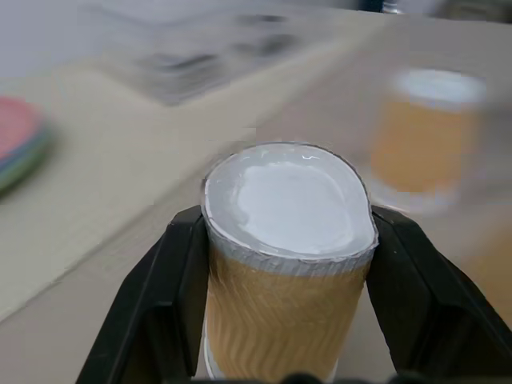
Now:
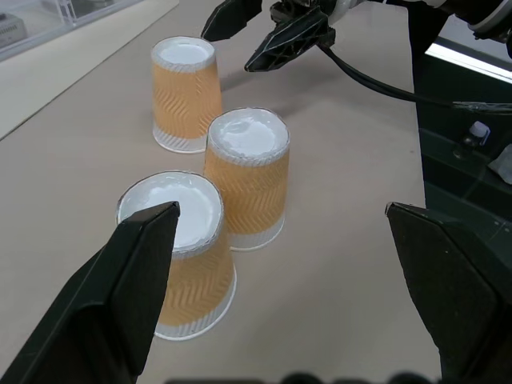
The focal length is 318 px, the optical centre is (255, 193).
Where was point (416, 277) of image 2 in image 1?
on the gripper
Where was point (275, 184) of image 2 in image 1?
out of view
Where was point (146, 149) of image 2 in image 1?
hidden
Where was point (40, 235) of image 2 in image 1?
hidden
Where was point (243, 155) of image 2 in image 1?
out of view
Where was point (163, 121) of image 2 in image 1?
[386, 168]
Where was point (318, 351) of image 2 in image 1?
out of view
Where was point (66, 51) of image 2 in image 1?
[258, 88]
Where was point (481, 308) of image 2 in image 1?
on the gripper
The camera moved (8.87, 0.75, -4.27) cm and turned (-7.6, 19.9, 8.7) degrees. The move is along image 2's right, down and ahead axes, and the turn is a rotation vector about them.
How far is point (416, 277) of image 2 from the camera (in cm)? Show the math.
Same point in image 1: it moves with the camera, so can't triangulate
Estimated depth ≈ 8.6 cm
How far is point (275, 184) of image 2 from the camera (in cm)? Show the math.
Same point in image 1: out of view, so can't triangulate
Estimated depth ≈ 20.4 cm
